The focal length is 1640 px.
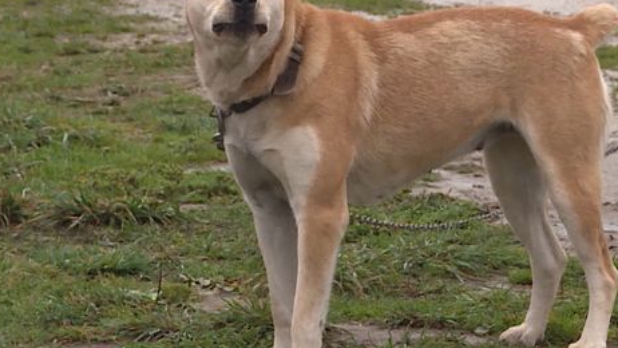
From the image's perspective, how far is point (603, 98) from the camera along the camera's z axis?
240 inches

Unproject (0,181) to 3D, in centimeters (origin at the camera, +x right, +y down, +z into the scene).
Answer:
(-158, 4, 839)

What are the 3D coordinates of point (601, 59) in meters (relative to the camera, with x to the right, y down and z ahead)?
(2.09, -0.82, 11.80)

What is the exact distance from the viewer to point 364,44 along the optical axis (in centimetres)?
604

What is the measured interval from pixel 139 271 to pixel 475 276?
4.81ft

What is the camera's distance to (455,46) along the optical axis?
6.10 metres

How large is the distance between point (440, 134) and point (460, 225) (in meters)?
1.82

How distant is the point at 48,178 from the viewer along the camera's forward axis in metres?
8.59

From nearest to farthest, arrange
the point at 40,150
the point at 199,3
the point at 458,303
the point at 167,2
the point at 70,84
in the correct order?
the point at 199,3
the point at 458,303
the point at 40,150
the point at 70,84
the point at 167,2

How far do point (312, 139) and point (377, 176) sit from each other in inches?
18.7

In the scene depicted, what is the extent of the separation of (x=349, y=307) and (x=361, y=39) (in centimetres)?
123

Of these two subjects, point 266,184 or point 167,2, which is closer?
point 266,184

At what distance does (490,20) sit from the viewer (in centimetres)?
619

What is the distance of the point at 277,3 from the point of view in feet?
18.4

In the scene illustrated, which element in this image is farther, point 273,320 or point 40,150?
point 40,150

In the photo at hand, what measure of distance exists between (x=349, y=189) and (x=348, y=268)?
1117 mm

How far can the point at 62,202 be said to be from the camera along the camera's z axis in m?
7.87

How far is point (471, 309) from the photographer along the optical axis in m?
6.65

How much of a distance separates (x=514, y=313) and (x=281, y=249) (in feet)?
3.88

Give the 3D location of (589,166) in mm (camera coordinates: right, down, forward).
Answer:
(1016, -27, 5996)

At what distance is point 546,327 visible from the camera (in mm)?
6396

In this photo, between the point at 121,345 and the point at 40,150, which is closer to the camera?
the point at 121,345

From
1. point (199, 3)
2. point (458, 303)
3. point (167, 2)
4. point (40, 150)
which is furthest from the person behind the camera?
point (167, 2)
